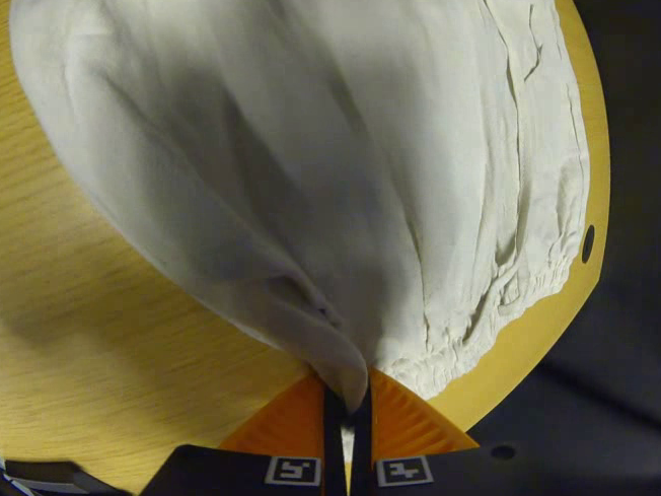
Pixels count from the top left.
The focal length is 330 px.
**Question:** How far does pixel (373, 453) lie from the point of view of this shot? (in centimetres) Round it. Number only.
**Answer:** 8

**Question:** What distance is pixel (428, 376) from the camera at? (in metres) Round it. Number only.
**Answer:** 0.16

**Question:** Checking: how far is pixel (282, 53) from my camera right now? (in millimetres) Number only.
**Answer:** 97

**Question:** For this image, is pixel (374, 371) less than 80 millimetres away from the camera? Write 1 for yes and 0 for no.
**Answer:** 0

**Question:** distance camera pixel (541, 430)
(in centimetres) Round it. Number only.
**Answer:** 42

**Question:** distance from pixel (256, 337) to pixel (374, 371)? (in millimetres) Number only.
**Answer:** 54

